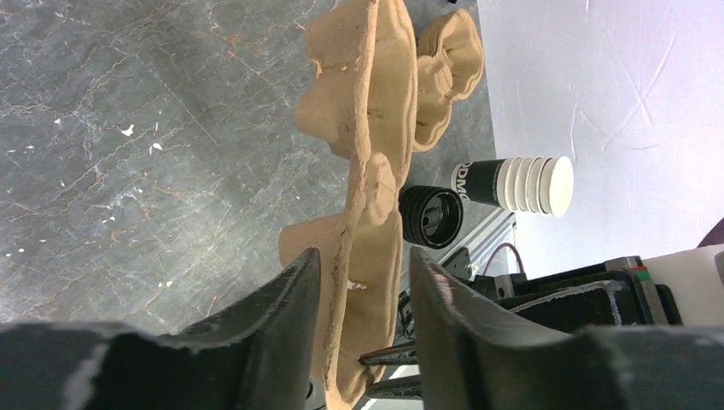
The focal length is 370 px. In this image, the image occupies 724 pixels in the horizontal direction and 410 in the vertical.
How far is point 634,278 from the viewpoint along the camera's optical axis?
0.138 metres

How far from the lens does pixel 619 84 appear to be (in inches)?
23.58

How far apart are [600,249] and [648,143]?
0.235 m

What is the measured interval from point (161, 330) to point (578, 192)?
73.0 cm

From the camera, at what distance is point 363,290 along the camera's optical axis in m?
0.222

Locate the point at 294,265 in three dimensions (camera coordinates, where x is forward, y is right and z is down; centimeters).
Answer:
(11.9, -2.3, 1.9)

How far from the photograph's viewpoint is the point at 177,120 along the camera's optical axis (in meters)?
0.339

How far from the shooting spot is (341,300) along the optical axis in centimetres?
15.2

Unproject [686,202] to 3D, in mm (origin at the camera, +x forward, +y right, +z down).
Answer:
(608, 530, -5)

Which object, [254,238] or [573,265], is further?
[573,265]

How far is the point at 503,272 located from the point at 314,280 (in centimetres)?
80.3

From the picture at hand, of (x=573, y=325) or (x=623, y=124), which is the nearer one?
(x=573, y=325)

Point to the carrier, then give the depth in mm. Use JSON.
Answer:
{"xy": [359, 111], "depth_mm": 161}

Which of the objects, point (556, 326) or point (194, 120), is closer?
point (556, 326)

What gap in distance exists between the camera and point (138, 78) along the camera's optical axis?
1.030 feet

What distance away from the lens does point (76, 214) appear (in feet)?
0.968

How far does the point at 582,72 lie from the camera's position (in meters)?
0.626

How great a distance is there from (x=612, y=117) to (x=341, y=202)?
49.5cm
